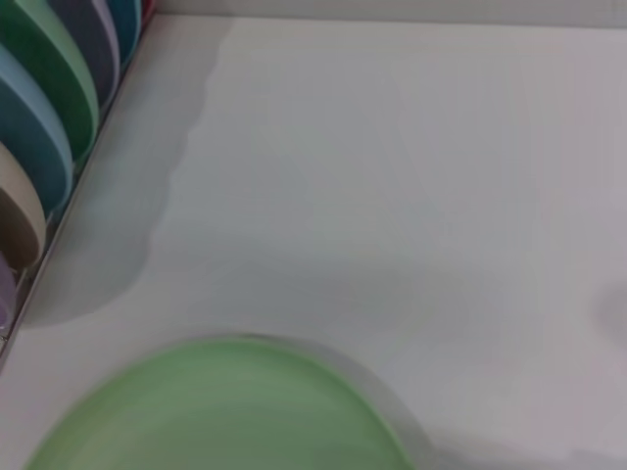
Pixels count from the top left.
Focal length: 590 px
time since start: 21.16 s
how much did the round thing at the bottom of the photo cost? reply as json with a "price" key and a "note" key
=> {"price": null, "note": "can't tell the price from a photo"}
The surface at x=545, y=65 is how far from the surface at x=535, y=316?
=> 0.156 meters
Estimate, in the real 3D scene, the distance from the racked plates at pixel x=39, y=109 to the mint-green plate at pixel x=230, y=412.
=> 0.176 meters
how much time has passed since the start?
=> 21.16 s
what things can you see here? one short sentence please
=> there's a light green round dish, a row of dishes in different colors on the left, and a white surface.
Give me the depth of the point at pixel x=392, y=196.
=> 0.327 meters
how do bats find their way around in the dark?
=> many bats use echolocation, making high-pitched calls and listening for the echoes.
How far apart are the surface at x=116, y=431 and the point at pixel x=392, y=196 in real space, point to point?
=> 0.185 meters
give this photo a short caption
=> colorful dishes on a white surface
